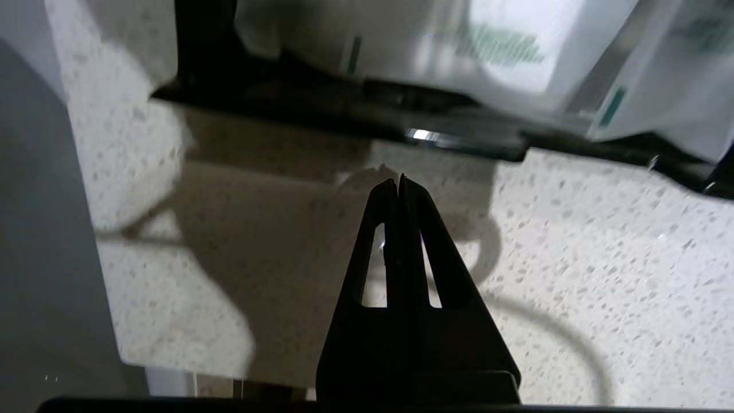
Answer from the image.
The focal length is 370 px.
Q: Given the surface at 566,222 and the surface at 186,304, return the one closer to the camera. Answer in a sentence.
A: Depth-wise, of the surface at 566,222 and the surface at 186,304, the nearer is the surface at 566,222.
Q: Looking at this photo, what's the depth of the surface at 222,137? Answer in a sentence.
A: The camera sees the surface at 222,137 at a depth of 145 millimetres.
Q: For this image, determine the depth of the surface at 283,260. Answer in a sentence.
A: The surface at 283,260 sits 174 millimetres from the camera.
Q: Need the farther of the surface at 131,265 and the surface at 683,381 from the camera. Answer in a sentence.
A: As for the surface at 131,265 and the surface at 683,381, the farther away is the surface at 683,381.
